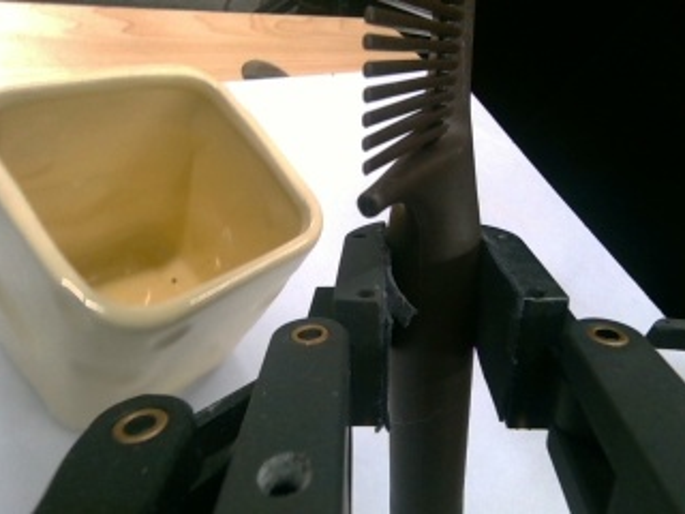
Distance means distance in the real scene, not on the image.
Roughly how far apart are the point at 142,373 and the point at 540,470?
0.833 feet

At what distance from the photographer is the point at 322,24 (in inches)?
20.01

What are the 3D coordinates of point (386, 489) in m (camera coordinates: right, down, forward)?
(0.023, 0.118, 0.233)

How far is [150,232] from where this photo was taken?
22.1 centimetres

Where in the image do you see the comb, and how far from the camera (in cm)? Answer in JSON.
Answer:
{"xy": [431, 193], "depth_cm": 8.8}

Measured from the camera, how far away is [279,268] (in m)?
0.144

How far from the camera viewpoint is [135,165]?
18.4 centimetres

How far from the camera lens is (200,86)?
167 mm

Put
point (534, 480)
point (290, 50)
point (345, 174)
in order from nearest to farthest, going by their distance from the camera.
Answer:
1. point (534, 480)
2. point (345, 174)
3. point (290, 50)

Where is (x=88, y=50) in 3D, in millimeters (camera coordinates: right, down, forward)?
(-172, -141, 328)

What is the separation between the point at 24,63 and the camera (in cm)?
29.7

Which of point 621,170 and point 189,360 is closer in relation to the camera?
point 189,360

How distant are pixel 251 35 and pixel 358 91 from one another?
0.110 meters

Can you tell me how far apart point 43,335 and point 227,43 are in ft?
1.117

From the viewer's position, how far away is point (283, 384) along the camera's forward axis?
0.062 metres

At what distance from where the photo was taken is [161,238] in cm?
22.6

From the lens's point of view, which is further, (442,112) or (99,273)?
(99,273)
